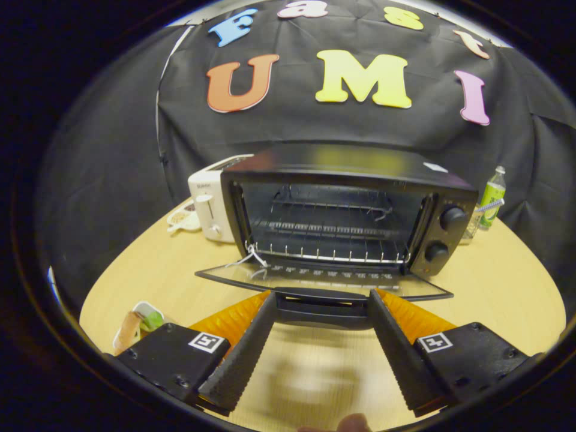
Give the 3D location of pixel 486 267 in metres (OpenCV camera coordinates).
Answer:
(0.391, 0.122, 0.216)

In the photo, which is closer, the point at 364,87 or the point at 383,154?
the point at 383,154

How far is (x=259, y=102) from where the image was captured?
0.575m

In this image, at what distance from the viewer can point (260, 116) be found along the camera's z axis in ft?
1.957

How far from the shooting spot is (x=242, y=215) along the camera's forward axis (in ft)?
0.919

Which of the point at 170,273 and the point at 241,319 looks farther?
the point at 170,273

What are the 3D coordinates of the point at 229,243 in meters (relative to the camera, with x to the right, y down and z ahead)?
(-0.130, 0.068, 0.405)

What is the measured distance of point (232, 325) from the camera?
0.094m

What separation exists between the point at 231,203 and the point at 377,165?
0.206 m

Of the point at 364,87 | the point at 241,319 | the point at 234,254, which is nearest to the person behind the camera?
the point at 241,319

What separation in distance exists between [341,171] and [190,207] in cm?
50.9

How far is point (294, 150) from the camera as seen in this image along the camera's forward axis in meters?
0.329

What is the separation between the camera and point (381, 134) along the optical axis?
0.546m

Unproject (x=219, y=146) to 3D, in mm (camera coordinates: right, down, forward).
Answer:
(-273, -299, 658)

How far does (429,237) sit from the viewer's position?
207 mm

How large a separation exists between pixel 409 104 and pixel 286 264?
709 mm

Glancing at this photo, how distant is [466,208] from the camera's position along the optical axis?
0.165m

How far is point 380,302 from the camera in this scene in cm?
11.3

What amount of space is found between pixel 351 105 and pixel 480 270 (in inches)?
26.23

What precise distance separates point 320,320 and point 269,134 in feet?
2.144

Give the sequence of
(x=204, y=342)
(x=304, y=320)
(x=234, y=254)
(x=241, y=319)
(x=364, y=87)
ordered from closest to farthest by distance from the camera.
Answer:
(x=204, y=342), (x=241, y=319), (x=304, y=320), (x=234, y=254), (x=364, y=87)

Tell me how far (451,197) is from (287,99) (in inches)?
24.67

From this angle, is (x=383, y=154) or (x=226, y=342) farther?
(x=383, y=154)
